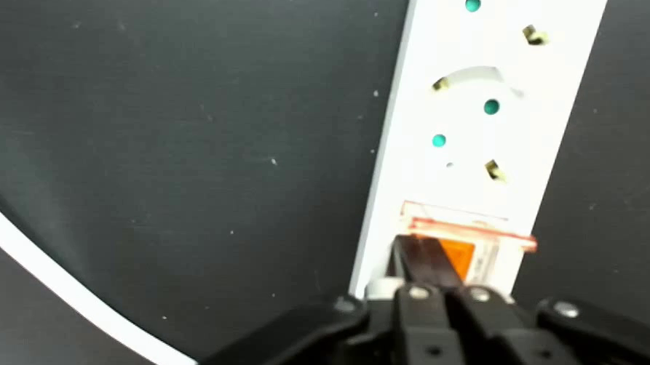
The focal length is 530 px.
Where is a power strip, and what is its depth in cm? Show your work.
Position in the image: (506, 6)
Endpoints: (389, 101), (561, 137)
Size in the image = sqrt((561 - 389)^2 + (137 - 101)^2) = 176 px
Actual size: about 5.5 cm
Distance = focal length * actual size / size in the image = 530 * 5.5 / 176 = 16.6 cm
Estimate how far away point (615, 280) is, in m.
0.21
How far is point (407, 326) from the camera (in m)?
0.11
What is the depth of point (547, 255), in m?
0.21
